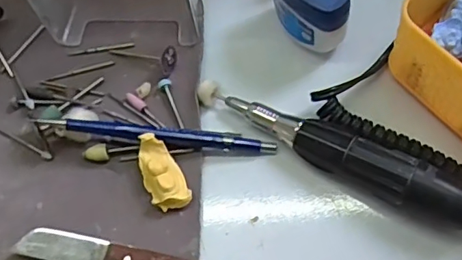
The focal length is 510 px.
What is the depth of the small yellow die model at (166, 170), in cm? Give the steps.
Edge pixels: (142, 135), (178, 210)
True span ≈ 4.8 cm
Span in pixels = √((178 − 142)² + (210 − 135)²) = 83 px
Depth = focal length × true span / span in pixels = 510 × 4.8 / 83 = 29.5 cm
